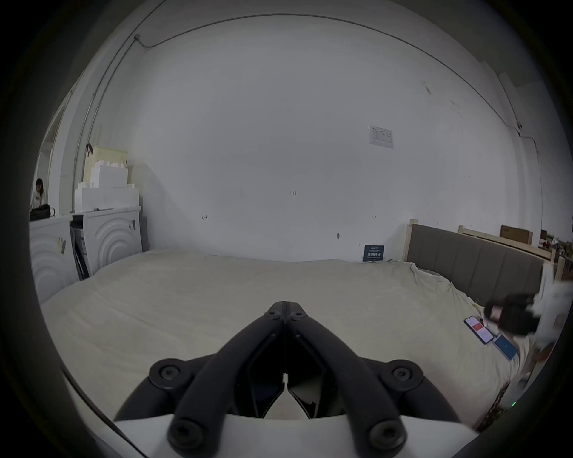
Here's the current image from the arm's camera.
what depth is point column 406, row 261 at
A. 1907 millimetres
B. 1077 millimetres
B

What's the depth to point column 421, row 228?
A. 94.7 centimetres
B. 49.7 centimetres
A

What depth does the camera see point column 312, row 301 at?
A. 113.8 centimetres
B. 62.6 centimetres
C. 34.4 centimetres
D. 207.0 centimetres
B

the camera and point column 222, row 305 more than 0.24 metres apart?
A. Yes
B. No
A

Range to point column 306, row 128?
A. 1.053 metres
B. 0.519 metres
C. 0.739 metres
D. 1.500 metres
A

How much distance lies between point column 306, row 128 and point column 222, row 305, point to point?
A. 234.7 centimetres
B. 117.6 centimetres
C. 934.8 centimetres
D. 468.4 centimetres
B

